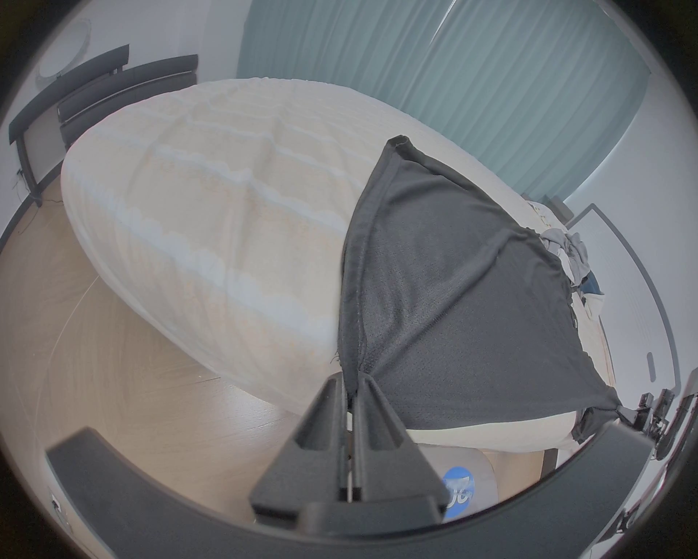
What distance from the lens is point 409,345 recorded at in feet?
0.382

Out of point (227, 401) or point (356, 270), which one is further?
point (227, 401)

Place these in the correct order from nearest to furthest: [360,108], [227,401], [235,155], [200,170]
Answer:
[200,170] < [235,155] < [227,401] < [360,108]

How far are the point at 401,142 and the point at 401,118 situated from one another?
63.2cm

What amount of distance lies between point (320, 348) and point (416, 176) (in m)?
0.247

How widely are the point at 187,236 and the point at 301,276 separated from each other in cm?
7.9

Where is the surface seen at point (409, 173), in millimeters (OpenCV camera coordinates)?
(83, -146, 230)

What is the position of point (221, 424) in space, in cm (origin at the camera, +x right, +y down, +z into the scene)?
(-29.4, 33.7, 32.1)

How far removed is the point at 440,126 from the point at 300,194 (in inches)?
64.47

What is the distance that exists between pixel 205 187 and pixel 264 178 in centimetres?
4.8

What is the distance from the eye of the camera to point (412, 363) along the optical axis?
0.113 m

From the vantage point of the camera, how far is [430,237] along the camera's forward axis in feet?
0.579

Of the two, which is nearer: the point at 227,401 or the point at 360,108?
the point at 227,401

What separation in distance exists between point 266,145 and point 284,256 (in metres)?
0.145

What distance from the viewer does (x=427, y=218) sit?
19.1cm

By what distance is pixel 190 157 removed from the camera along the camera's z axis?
122mm

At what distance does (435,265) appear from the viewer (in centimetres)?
15.9

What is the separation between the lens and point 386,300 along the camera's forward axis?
4.92 inches

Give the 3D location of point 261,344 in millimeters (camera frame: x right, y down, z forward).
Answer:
(-48, 35, 95)

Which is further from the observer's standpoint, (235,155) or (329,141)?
(329,141)

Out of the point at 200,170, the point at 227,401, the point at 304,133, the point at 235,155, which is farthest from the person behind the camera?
the point at 227,401

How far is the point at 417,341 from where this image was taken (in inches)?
4.75
